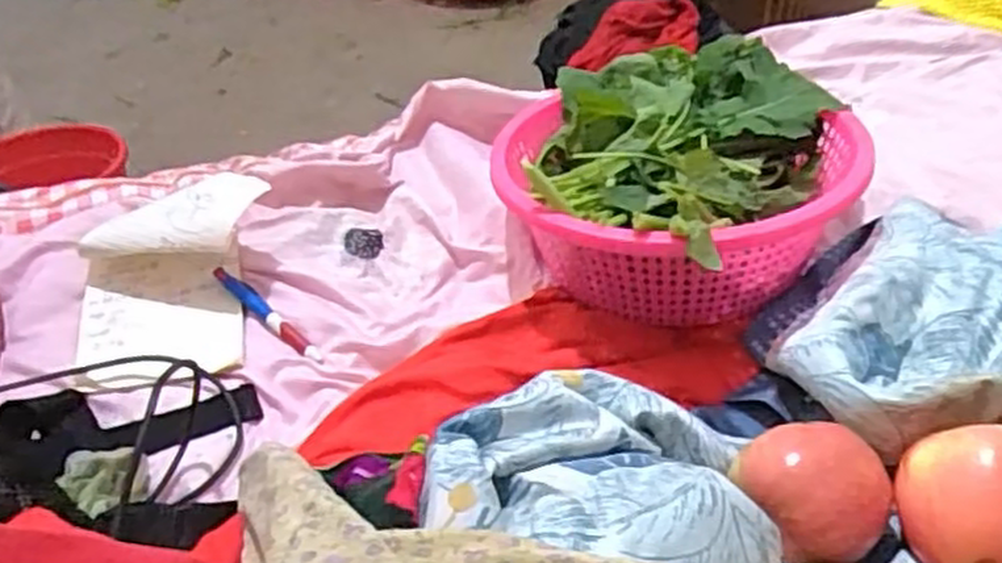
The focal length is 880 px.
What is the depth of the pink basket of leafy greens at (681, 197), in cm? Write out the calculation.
Opposite edges: (490, 171), (874, 171)
Actual span across the line of sight ~ 33.7 cm
Span in the image = 874 - 490 = 384 px
Distance = focal length * actual span / span in the image = 880 * 33.7 / 384 = 77.2 cm
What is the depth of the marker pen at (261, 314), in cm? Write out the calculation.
Opposite edges: (216, 268), (316, 361)
Actual span across the line of sight ~ 11.5 cm
Span in the image = sqrt((316 - 216)**2 + (361 - 268)**2) = 137 px
Distance = focal length * actual span / span in the image = 880 * 11.5 / 137 = 73.9 cm
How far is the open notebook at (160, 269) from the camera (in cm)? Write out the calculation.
Opposite edges: (214, 174), (213, 373)
Actual span across the line of sight ~ 16.5 cm
Span in the image = sqrt((214 - 213)**2 + (373 - 174)**2) = 199 px
Distance = focal length * actual span / span in the image = 880 * 16.5 / 199 = 73.0 cm
